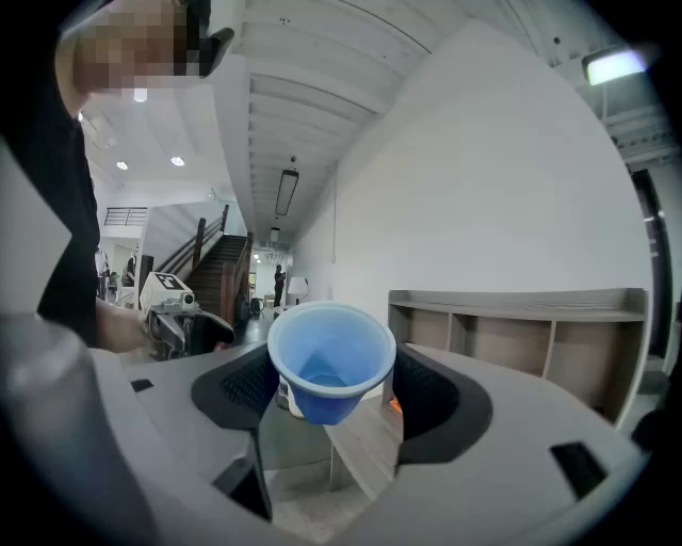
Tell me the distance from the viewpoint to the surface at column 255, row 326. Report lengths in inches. 131.5 inches
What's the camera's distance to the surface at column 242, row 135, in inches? 46.3 inches
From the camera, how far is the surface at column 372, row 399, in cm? 73.5 centimeters
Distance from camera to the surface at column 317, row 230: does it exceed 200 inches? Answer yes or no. no
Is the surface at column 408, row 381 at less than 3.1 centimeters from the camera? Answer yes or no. no
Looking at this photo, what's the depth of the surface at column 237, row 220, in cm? 517.5 centimeters
